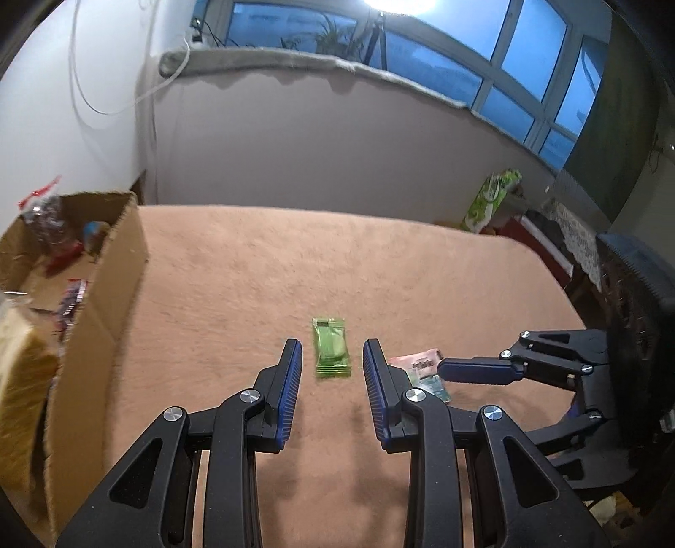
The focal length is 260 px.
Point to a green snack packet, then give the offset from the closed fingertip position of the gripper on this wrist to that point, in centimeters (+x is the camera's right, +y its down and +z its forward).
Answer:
[331, 353], offset (0.0, 1.7, 4.5)

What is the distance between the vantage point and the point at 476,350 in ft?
0.69

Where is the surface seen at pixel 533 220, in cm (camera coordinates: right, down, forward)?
(84.1, -24.8, 82.4)

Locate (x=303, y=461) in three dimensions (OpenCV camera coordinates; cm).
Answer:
(-1.6, 10.5, 12.2)

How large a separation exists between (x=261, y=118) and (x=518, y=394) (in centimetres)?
70.5

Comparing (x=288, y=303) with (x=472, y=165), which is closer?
(x=288, y=303)

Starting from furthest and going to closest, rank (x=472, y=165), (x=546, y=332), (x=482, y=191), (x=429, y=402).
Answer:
1. (x=482, y=191)
2. (x=472, y=165)
3. (x=546, y=332)
4. (x=429, y=402)

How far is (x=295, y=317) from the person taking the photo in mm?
192

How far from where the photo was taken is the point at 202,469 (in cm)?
10.0

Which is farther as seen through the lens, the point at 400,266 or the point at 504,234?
the point at 504,234

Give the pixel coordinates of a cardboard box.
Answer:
[97,304]

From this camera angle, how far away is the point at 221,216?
0.25 metres

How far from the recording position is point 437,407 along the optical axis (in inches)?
2.74

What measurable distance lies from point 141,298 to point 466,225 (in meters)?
1.05

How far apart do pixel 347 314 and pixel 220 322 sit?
0.10 m

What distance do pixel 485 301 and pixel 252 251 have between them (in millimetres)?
260

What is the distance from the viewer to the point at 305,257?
9.39 inches

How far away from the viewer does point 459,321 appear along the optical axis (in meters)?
0.23

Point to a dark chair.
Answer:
(633, 304)

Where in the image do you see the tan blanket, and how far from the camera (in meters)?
(295, 261), 0.232 meters

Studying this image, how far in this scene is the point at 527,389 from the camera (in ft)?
0.62
